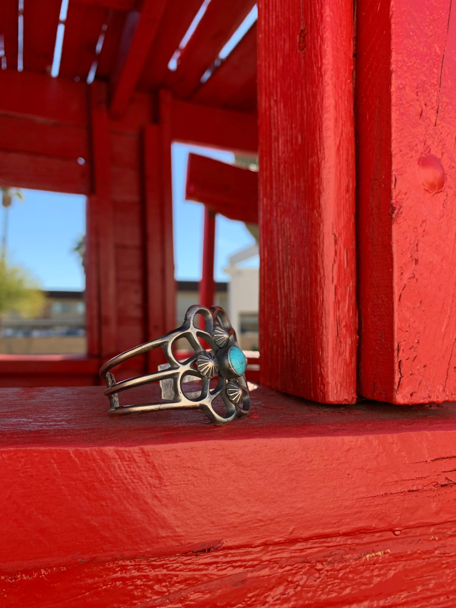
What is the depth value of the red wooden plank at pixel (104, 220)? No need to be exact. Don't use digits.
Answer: One hundred ninety-one centimetres.
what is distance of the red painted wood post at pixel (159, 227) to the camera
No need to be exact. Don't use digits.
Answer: One hundred ninety-six centimetres.
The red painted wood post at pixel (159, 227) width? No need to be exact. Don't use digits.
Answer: Seven centimetres.
